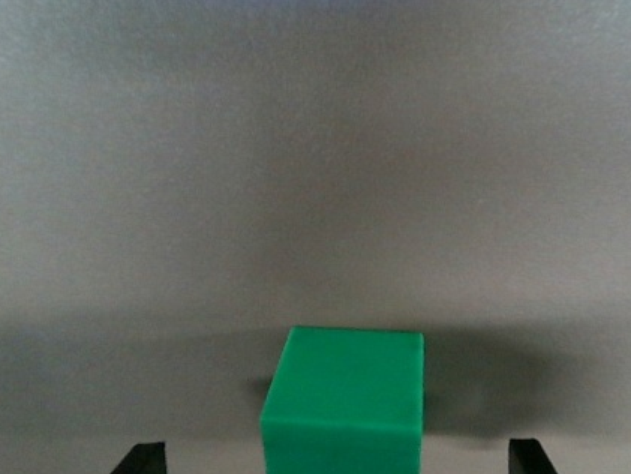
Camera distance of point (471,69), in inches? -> 4.6 in
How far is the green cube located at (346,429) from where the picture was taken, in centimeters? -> 12.3 cm
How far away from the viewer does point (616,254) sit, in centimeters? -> 12.8 cm
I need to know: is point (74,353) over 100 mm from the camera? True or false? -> true
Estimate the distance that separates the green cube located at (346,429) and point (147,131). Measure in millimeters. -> 80 mm
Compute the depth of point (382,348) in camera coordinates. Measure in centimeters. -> 14.3 cm
